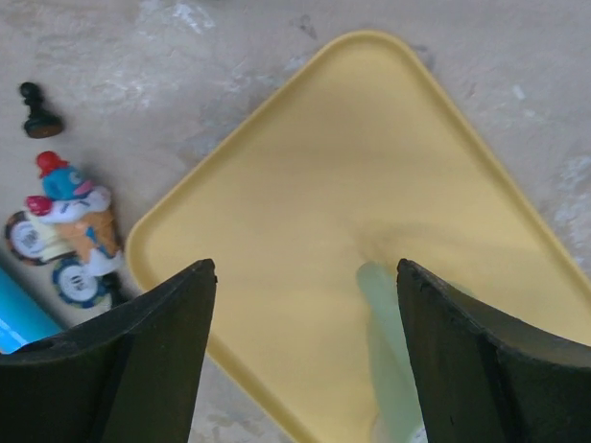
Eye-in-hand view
1. find the forward offset of the black pawn at column 42, row 126 from the fingertips along the approach axis
[centimeters] A rough figure will do.
Counting only the direction the gripper points, the black pawn at column 42, row 126 is ahead of the jaw tips by 13 cm.
2. Horizontal alignment with the black pawn at column 42, row 126 requires moving which way, left or right?
To line up with the black pawn at column 42, row 126, the gripper must shift left.
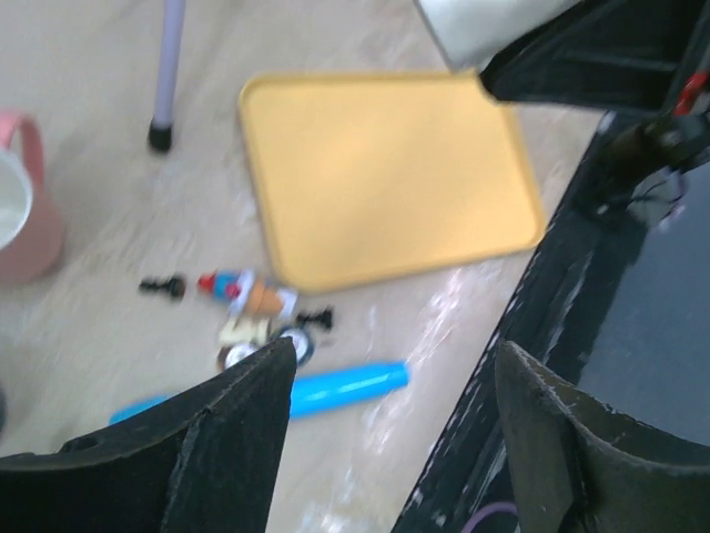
3. find the forward offset of the pink mug at column 12, row 254 from the fingertips along the approach axis
[centimeters] A rough figure will do.
Counting only the direction the gripper points, the pink mug at column 12, row 254 is ahead of the jaw tips by 12 cm.
4. Horizontal alignment with the pink mug at column 12, row 254 requires moving which way, left or right?
To line up with the pink mug at column 12, row 254, the gripper must shift left.
